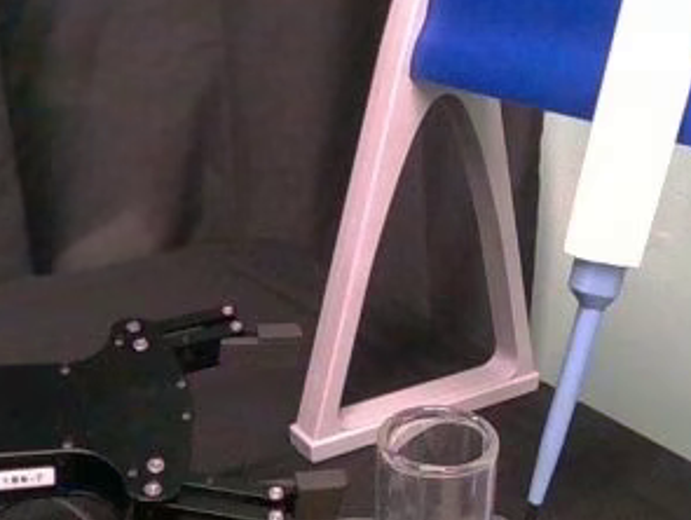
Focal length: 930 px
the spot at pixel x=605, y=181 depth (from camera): 0.32 meters
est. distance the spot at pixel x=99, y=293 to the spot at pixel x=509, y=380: 0.34 meters
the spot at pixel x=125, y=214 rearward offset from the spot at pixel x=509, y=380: 0.21 meters
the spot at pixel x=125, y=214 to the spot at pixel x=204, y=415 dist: 0.30 meters
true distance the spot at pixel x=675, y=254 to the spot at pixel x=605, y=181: 0.57 meters
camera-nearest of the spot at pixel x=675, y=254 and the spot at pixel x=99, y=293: The spot at pixel x=99, y=293
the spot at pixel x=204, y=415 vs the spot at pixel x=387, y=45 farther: The spot at pixel x=204, y=415
